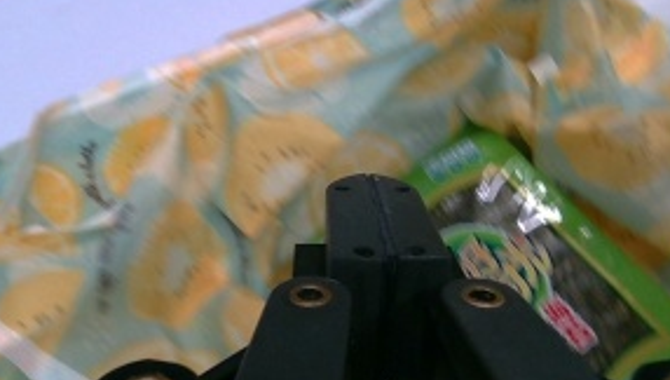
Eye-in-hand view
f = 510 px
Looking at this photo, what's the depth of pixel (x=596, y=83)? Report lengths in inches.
8.1 inches

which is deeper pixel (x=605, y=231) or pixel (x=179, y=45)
pixel (x=179, y=45)

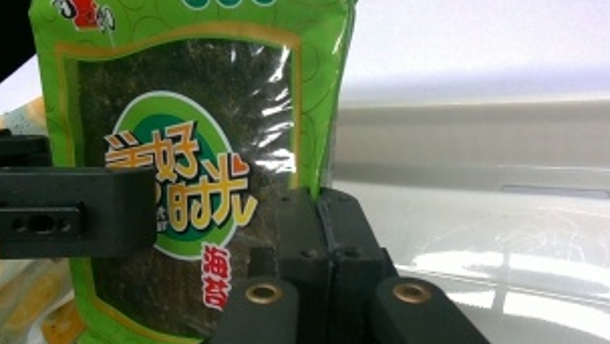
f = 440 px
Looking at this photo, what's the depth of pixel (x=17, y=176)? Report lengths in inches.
4.5 inches

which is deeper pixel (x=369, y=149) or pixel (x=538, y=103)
pixel (x=369, y=149)

